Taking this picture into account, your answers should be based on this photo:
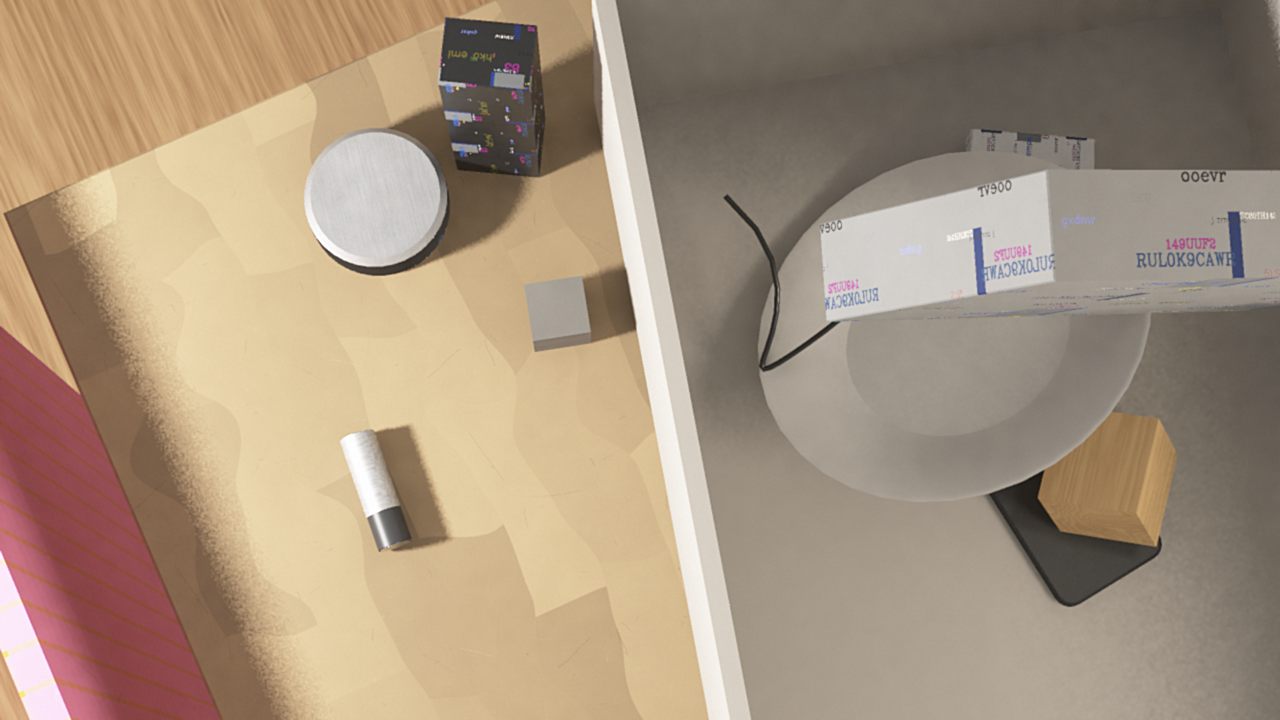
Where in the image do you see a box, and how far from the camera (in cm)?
[1062,248], 119.3 cm

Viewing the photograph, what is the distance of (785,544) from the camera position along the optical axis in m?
1.543

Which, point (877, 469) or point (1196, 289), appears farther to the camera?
point (877, 469)

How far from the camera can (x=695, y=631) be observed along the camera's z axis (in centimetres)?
150.4

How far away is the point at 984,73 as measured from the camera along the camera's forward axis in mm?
1598

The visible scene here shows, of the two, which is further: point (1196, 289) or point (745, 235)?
point (745, 235)

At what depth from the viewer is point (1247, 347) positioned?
1568mm

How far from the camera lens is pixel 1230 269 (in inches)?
48.71

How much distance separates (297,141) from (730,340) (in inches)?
11.43

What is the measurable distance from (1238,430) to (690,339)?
332 millimetres

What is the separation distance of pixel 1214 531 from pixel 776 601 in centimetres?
26.4

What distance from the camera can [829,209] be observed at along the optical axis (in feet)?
5.154

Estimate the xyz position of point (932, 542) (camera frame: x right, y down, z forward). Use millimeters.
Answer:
(173, 108, 1544)

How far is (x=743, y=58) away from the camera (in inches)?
60.22

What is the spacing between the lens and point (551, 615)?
5.041 ft

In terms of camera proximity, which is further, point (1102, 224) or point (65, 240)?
point (65, 240)

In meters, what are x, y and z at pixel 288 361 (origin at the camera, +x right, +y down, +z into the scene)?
(-0.211, 0.001, 1.563)

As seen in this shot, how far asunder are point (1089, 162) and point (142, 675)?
2.351 feet

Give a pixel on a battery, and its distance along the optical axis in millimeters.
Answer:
(376, 490), 1528 millimeters
